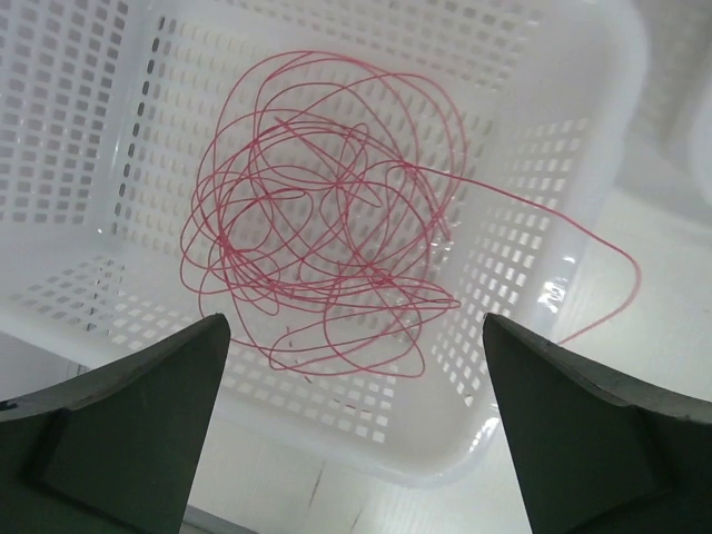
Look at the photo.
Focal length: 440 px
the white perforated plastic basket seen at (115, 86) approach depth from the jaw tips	23 cm.
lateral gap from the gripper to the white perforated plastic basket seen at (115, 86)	18 cm left.
